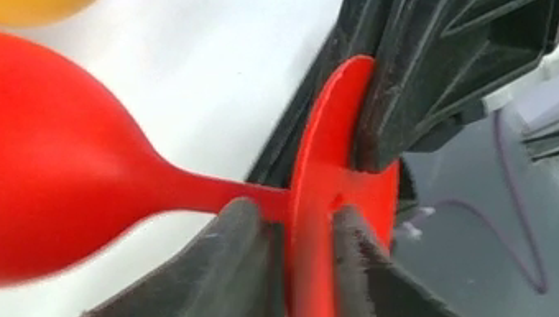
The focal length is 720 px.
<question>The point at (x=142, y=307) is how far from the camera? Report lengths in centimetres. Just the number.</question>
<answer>9.1</answer>
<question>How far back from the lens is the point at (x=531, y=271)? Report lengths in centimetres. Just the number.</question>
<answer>78.8</answer>
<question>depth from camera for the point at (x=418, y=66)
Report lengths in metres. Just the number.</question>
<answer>0.172</answer>
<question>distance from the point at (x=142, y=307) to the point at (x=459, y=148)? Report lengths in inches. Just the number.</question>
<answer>28.3</answer>
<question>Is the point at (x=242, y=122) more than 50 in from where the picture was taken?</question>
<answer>no</answer>
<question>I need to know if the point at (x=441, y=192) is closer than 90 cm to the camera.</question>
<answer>yes</answer>
